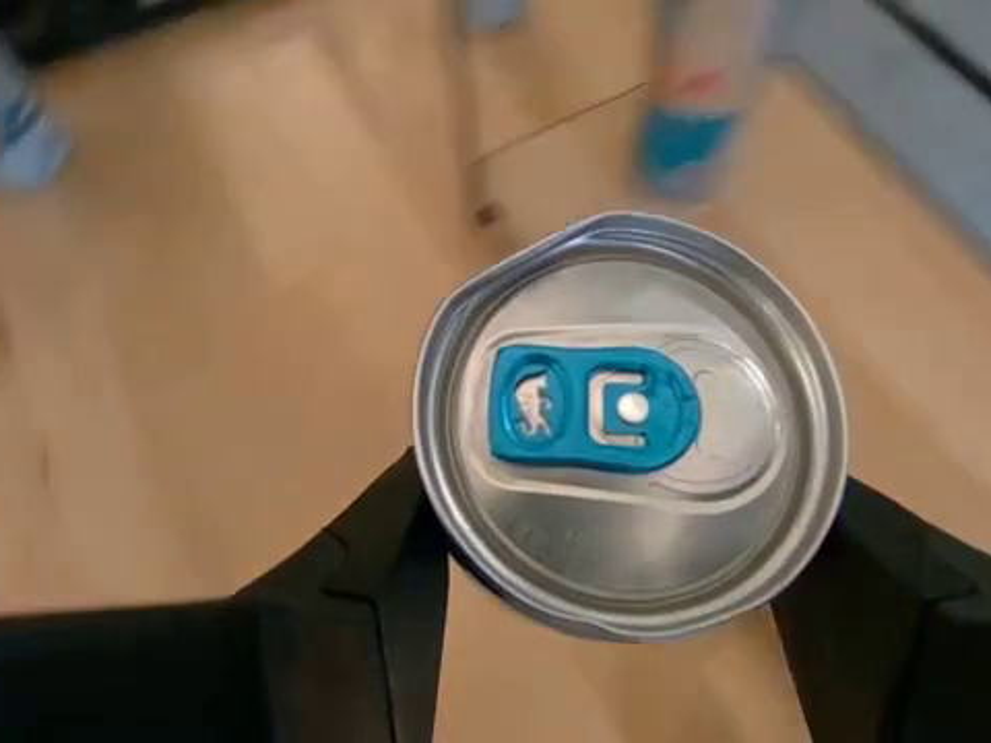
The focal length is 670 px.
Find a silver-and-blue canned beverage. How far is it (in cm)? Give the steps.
Pixel: (630, 446)
Edge pixels: (436, 509), (826, 350)
Span in pixels = √((826 − 436)² + (509 − 350)²) = 421 px
True span ≈ 5.3 cm
Depth = focal length × true span / span in pixels = 670 × 5.3 / 421 = 8.4 cm
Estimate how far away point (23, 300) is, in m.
0.379
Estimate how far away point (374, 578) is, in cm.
6.8
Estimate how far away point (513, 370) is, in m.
0.085
